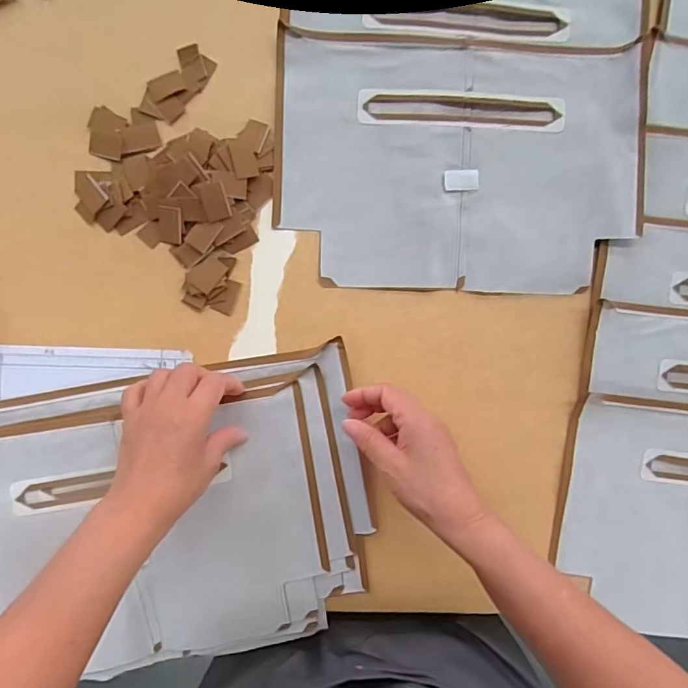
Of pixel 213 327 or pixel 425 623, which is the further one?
pixel 425 623

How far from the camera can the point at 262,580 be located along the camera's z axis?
46.1cm

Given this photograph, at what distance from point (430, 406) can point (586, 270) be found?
7.89 inches

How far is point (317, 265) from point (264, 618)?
0.342 metres

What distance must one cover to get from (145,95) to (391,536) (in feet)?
1.556

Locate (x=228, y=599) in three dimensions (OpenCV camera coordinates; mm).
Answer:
(-110, 243, 463)

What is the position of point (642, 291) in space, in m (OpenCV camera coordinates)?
(0.292, -0.051, 0.476)

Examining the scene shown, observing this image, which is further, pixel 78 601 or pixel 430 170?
pixel 430 170

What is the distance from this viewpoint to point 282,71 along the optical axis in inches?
17.84

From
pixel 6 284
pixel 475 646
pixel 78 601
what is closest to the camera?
pixel 78 601

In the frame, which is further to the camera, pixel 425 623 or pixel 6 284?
pixel 425 623

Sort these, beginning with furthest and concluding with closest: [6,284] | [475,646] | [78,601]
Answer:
[475,646] > [6,284] > [78,601]

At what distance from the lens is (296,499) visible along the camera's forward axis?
46.2 cm

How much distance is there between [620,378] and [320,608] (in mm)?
363

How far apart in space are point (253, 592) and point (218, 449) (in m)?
0.155

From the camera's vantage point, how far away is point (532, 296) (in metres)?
0.471

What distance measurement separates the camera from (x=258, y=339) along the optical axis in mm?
465

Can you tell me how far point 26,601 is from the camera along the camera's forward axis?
29.5cm

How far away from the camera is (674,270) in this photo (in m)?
0.468

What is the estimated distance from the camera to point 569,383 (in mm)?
475

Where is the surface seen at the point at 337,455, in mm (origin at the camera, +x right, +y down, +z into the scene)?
(-7, 107, 464)

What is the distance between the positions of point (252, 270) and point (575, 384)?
0.332 m

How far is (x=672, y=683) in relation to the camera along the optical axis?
289 mm
